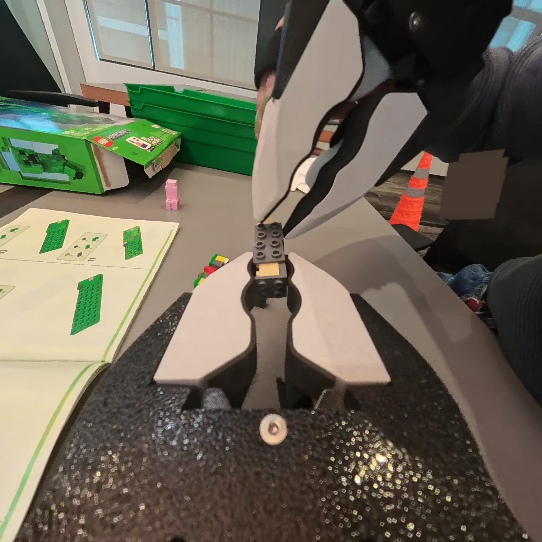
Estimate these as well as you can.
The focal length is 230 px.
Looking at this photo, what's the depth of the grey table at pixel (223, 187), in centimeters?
44.8 cm.
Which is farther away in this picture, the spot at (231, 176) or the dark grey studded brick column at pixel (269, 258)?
The spot at (231, 176).
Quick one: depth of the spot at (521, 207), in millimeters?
479 mm.
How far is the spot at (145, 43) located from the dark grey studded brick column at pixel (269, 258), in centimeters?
450.6 cm.
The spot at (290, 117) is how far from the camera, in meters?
0.100 m.
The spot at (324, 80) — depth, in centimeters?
9.7 cm.
